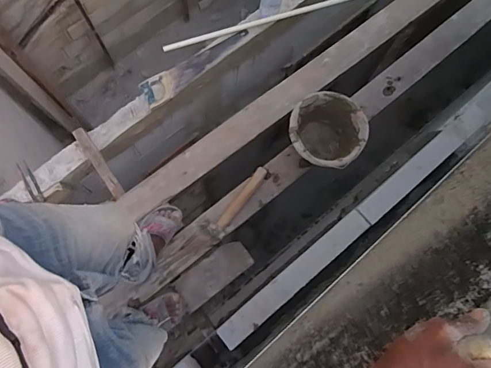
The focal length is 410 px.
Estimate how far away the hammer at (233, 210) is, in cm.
141.7
